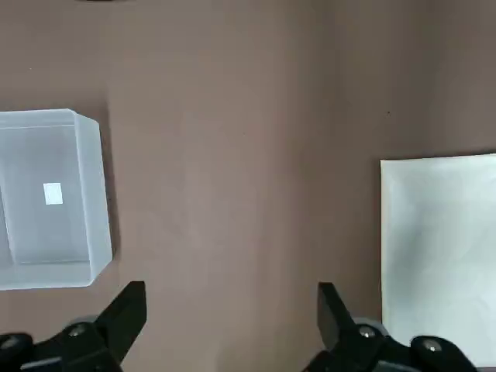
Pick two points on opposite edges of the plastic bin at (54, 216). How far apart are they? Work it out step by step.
Actual span ≈ 32.6 cm
Edges: (55, 110), (55, 287)
Span in the image = 287 − 110 = 177 px
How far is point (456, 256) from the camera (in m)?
0.646
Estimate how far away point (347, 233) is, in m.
0.644
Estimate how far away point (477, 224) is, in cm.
63.6
